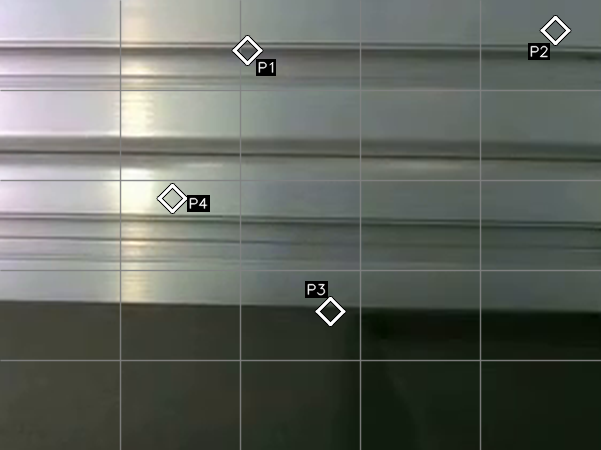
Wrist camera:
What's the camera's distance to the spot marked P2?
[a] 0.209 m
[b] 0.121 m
a
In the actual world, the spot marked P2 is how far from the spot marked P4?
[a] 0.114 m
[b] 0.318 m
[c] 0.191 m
a
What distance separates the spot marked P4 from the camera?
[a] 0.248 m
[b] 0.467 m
a
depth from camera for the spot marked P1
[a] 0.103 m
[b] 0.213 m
b
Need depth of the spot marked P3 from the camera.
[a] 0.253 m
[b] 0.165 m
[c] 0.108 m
a
